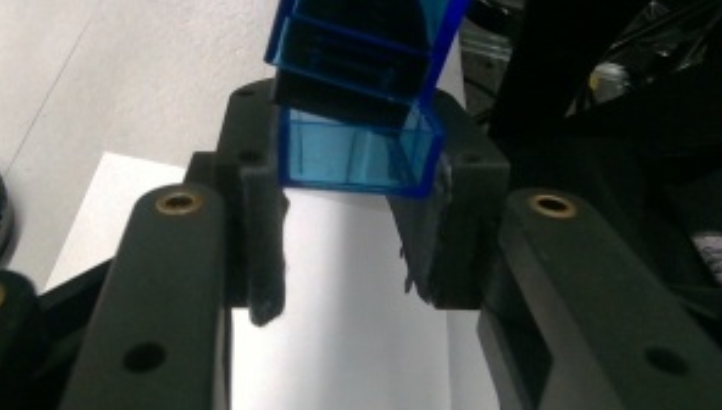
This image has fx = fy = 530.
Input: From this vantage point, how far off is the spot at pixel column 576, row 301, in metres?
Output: 0.065 metres
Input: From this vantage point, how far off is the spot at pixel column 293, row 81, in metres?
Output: 0.097 metres
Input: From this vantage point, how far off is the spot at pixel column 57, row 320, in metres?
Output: 0.069 metres
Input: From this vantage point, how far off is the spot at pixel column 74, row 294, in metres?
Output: 0.072 metres
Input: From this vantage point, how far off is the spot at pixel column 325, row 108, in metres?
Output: 0.099 metres
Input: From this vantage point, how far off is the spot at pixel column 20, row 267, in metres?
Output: 0.177 metres
